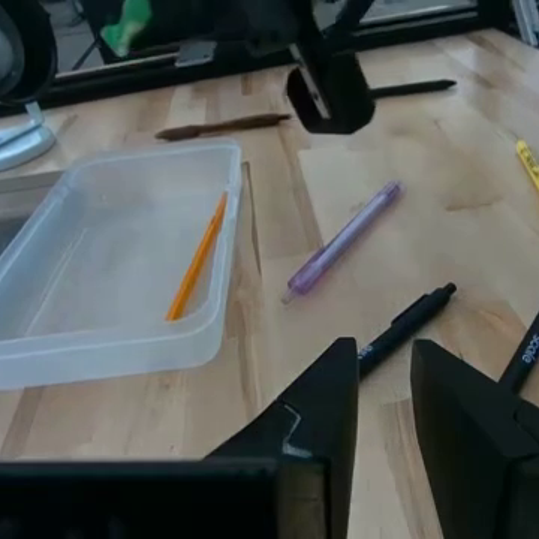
[request] What's the spacing between the jaw tips and the lilac pen at (x=327, y=255), in cm? Round it. Answer in a sentence.
[reply] I estimate 21 centimeters.
[request] What's the straight-line gap from fingertip to the black pen at (x=427, y=307), in cm? Round it. Answer in a sentence.
[reply] I'd put it at 16 centimeters.
[request] fingertips to the orange pencil at (x=187, y=286), forward component along the gripper's pointing direction only, in cm? Round it. Tell me briefly.
[reply] Still 19 centimeters.
[request] Give the lateral move that would center the gripper on the orange pencil at (x=187, y=286). (Unit: cm) Round it. Tell me briefly.
[reply] Just about 11 centimeters left.
